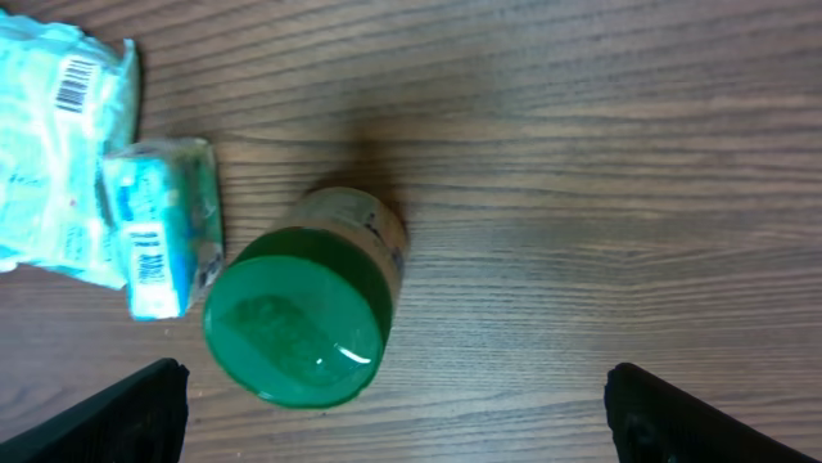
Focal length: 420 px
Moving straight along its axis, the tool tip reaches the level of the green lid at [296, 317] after 5 centimeters.
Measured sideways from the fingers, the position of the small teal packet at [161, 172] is 10 centimeters left.
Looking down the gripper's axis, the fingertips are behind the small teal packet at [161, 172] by 9 centimeters.
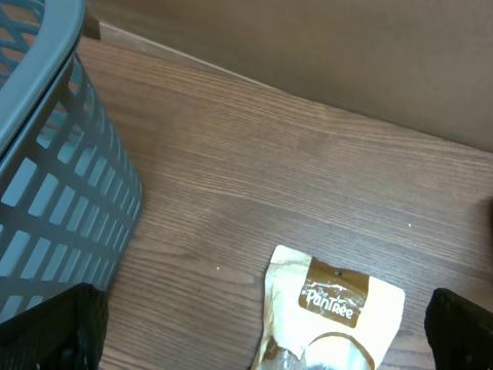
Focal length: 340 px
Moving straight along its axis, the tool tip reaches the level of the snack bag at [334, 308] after 19 centimeters.
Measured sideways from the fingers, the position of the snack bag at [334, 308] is 8 centimeters right.
